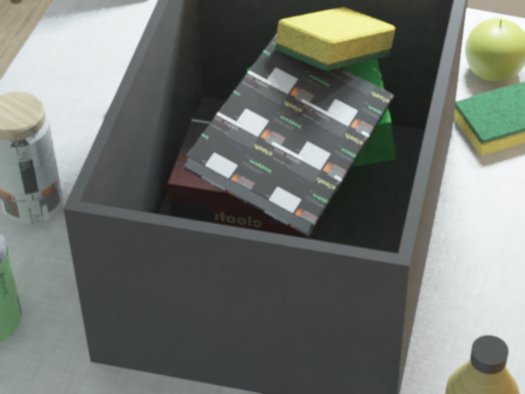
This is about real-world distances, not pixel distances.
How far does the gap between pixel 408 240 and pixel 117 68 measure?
0.599m

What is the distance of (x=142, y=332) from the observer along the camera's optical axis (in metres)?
1.286

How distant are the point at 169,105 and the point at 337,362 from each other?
355 mm

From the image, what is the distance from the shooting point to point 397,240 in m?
1.440

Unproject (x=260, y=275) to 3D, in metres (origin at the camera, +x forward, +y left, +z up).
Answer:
(1.186, 0.002, -0.067)

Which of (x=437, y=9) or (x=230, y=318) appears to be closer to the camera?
(x=230, y=318)

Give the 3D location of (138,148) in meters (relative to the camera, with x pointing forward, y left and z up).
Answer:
(1.350, 0.122, 0.047)

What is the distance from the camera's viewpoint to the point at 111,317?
1.280m

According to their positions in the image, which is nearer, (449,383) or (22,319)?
(449,383)

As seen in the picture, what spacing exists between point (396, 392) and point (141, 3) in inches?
26.76

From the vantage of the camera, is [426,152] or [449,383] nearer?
[449,383]

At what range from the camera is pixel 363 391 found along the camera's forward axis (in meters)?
1.273

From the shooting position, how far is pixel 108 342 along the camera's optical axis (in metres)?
1.312

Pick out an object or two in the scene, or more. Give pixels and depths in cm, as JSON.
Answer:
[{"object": "book", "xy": [289, 137], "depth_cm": 129.9}, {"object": "jar", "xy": [27, 160], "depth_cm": 139.4}]

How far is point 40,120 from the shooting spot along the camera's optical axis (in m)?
1.379

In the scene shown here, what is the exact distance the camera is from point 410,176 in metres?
1.503

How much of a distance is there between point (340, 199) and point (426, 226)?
180 millimetres

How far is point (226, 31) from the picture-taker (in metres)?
1.517
